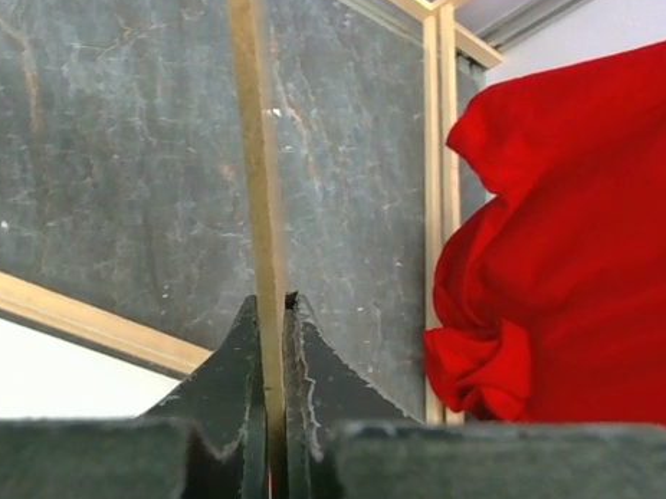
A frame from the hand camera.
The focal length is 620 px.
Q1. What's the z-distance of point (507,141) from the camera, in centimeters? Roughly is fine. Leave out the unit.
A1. 48

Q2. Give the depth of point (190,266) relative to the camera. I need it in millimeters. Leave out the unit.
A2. 517

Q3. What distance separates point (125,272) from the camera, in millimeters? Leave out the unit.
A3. 479

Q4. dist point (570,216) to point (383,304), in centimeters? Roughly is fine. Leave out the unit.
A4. 22

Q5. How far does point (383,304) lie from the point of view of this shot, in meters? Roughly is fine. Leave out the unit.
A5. 0.65

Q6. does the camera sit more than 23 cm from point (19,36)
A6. yes

